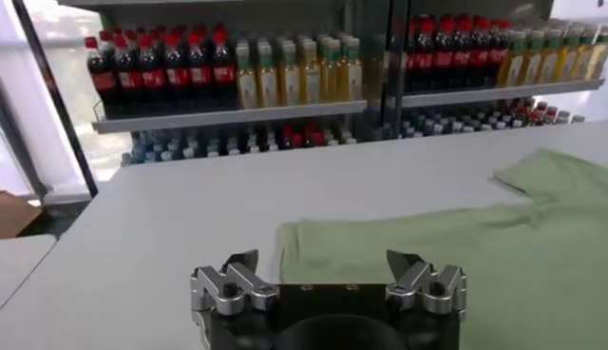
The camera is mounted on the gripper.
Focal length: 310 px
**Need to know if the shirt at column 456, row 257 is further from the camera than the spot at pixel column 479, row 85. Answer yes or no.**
no

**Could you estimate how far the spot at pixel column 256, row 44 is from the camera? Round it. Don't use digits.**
forty-one inches

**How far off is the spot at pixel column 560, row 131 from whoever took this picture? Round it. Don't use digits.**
twenty-five inches

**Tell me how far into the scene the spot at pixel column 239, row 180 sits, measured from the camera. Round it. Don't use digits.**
nineteen inches

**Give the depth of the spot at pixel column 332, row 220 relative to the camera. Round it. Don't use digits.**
sixteen inches

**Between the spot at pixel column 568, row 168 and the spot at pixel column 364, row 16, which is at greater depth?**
the spot at pixel column 364, row 16

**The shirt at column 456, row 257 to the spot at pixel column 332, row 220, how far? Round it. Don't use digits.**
six inches

